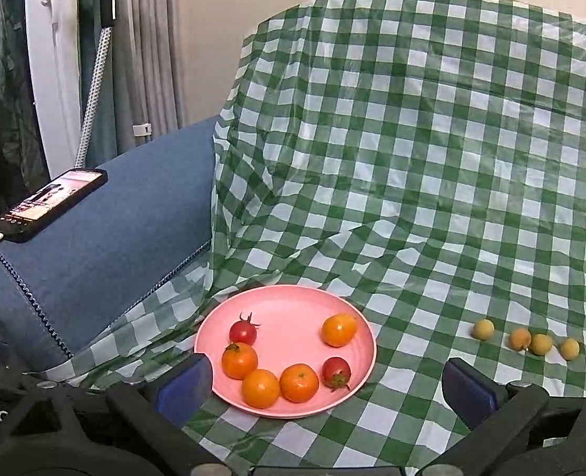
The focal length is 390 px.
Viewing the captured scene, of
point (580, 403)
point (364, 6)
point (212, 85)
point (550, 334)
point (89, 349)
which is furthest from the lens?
point (212, 85)

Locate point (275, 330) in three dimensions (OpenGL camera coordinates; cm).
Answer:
(-2.2, -10.9, -45.6)

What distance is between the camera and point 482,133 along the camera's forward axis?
618mm

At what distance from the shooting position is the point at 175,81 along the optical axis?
1.078 meters

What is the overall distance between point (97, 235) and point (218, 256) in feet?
0.571

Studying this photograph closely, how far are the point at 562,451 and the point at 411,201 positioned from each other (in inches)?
25.23

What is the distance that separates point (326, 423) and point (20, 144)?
78.37 inches

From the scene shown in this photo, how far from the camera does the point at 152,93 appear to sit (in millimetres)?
1005

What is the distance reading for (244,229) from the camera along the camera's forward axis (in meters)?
0.635

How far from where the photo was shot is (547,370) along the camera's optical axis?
14.75 inches

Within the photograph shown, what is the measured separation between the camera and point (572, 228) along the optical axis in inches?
20.98

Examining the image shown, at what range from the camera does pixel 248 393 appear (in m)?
0.354

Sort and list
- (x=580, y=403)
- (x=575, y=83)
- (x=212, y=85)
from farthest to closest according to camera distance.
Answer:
(x=212, y=85) → (x=575, y=83) → (x=580, y=403)

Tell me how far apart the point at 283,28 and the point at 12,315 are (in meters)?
0.696

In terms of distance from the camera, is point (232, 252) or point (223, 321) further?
point (232, 252)

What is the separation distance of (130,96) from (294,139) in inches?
18.75

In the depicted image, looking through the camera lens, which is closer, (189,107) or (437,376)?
(437,376)

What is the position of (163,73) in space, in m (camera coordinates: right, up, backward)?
(-0.379, 0.476, -1.024)

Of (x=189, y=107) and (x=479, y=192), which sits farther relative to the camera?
(x=189, y=107)

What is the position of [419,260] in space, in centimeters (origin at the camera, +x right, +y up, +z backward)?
(19.0, -3.2, -57.2)

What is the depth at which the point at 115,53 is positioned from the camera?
2.600 feet

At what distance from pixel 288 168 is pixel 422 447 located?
1.701 feet

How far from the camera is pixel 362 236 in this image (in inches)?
24.54
